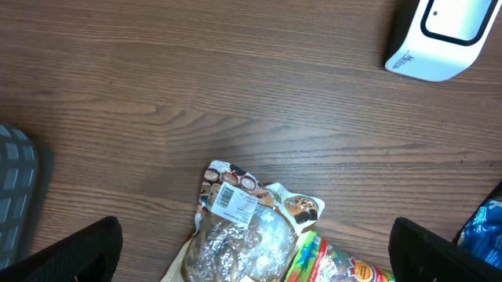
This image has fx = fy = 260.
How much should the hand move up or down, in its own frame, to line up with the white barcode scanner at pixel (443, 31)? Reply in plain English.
The gripper's vertical error to the white barcode scanner at pixel (443, 31), expressed in its own frame, is 59 mm up.
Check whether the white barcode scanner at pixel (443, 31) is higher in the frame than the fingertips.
Yes.
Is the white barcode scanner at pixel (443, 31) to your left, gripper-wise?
no
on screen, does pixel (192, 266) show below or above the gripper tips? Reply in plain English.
In the photo, pixel (192, 266) is below the gripper tips.
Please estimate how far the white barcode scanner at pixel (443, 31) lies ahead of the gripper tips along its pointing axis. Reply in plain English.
The axial distance from the jaws to the white barcode scanner at pixel (443, 31) is 254 mm.
